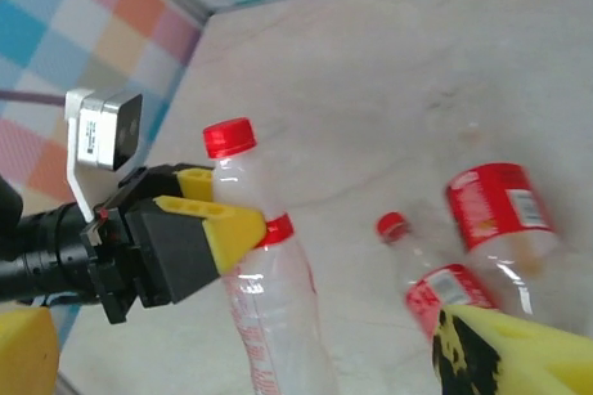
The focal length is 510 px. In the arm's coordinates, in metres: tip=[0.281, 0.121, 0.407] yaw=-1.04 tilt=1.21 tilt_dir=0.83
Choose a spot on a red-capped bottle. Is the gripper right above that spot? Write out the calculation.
Red-capped bottle: at (272, 291)
Where the gripper would land: below the image
Gap right in the image ≈ -0.108 m
Gap up in the image ≈ 0.082 m
Image right, in the arm's axes = (cos(yaw), sin(yaw)) = (cos(-1.04), sin(-1.04)) = (0.506, -0.862)
Image up, in the arm's axes = (-sin(yaw), cos(yaw)) = (0.862, 0.506)
Move = gap right × image right + gap up × image up = -0.108 × (0.506, -0.862) + 0.082 × (0.862, 0.506) = (0.016, 0.135) m
Target = tip + move = (0.281, 0.121) + (0.016, 0.135) = (0.297, 0.256) m
Length of the move = √(0.016² + 0.135²) = 0.136 m
Lined up (within 0.02 m)? 0.136 ≥ 0.02, so no
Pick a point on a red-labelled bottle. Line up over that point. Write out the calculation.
Red-labelled bottle: at (431, 282)
Where the gripper would land: below the image
Gap right in the image ≈ -0.072 m
Gap up in the image ≈ 0.130 m
Image right, in the arm's axes = (cos(yaw), sin(yaw)) = (cos(-1.04), sin(-1.04)) = (0.506, -0.862)
Image up, in the arm's axes = (-sin(yaw), cos(yaw)) = (0.862, 0.506)
Move = gap right × image right + gap up × image up = -0.072 × (0.506, -0.862) + 0.130 × (0.862, 0.506) = (0.076, 0.128) m
Target = tip + move = (0.281, 0.121) + (0.076, 0.128) = (0.357, 0.249) m
Length of the move = √(0.076² + 0.128²) = 0.149 m
Lined up already (within 0.02 m)? 0.149 ≥ 0.02, so no
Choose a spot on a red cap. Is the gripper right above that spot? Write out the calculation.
Red cap: at (232, 137)
Where the gripper would land: below the image
Gap right in the image ≈ -0.091 m
Gap up in the image ≈ 0.155 m
Image right, in the arm's axes = (cos(yaw), sin(yaw)) = (cos(-1.04), sin(-1.04)) = (0.506, -0.862)
Image up, in the arm's axes = (-sin(yaw), cos(yaw)) = (0.862, 0.506)
Move = gap right × image right + gap up × image up = -0.091 × (0.506, -0.862) + 0.155 × (0.862, 0.506) = (0.088, 0.157) m
Target = tip + move = (0.281, 0.121) + (0.088, 0.157) = (0.369, 0.278) m
Length of the move = √(0.088² + 0.157²) = 0.180 m
Lined up (within 0.02 m)? 0.180 ≥ 0.02, so no
